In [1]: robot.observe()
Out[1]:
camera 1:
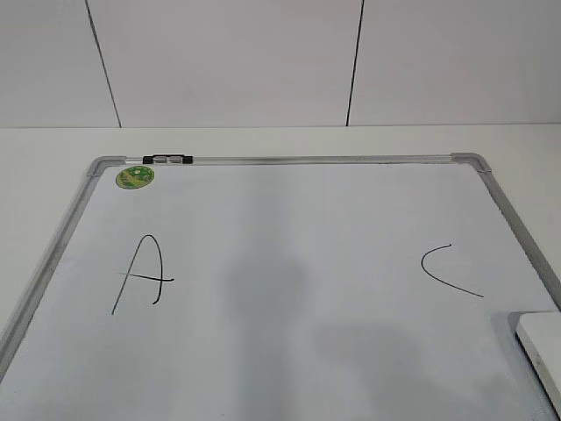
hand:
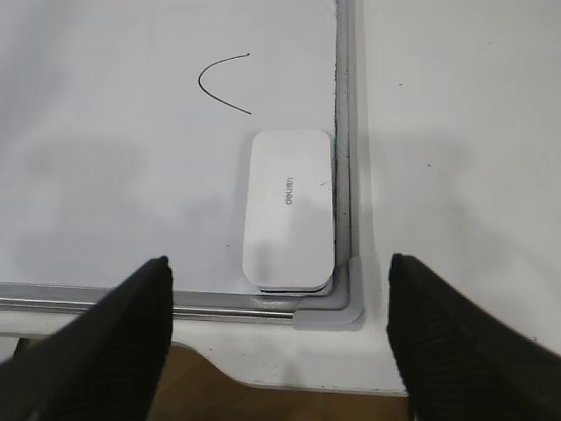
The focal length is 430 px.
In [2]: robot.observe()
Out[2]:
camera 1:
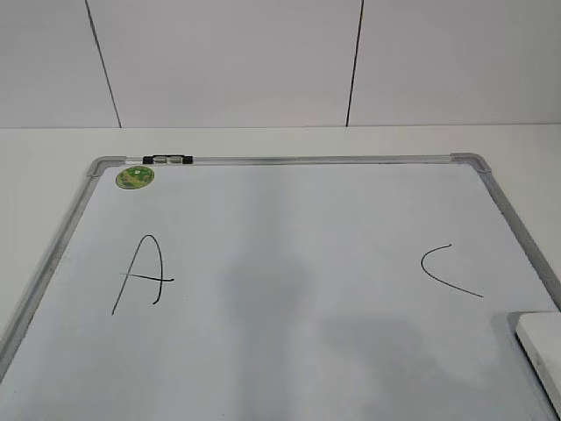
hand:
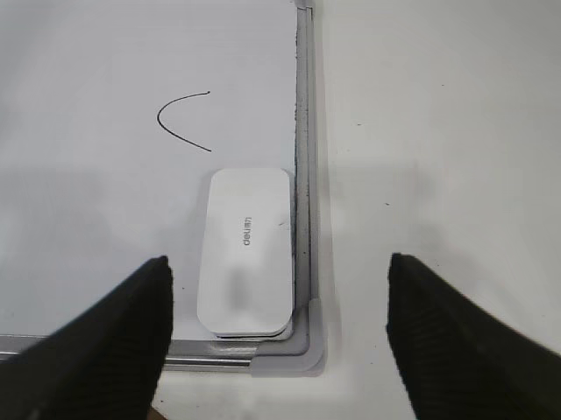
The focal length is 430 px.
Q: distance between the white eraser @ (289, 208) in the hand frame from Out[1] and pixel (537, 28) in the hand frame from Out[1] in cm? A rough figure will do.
33 centimeters.
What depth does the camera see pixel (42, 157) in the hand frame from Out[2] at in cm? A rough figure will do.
37 centimeters.
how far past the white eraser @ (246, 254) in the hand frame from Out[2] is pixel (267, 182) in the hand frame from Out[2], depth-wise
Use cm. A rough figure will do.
4 centimeters.
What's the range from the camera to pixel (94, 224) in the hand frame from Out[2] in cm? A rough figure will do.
33 centimeters.
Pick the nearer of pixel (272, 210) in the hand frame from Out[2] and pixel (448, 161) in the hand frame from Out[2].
Pixel (272, 210) in the hand frame from Out[2].
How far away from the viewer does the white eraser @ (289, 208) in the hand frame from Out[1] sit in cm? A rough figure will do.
29 centimeters.
